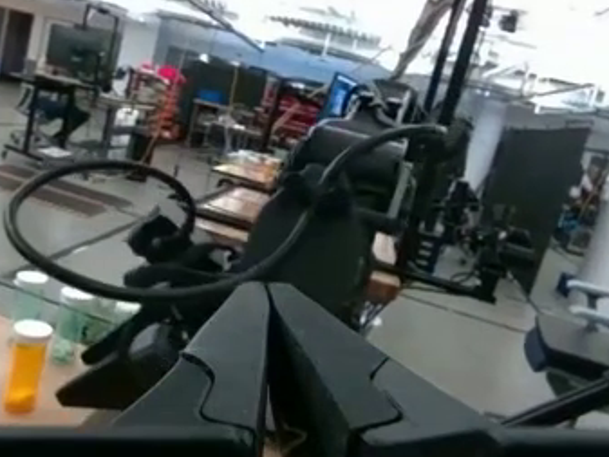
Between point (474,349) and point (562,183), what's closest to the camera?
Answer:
Point (562,183), it seems.
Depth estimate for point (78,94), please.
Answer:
Around 5.00 m.
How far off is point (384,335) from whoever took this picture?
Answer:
Point (384,335) sits about 3.58 m away.
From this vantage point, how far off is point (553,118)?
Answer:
I'd estimate 4.80 m.
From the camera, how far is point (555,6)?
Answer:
Roughly 4.60 m.
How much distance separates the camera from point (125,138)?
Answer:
That's 5.15 m.
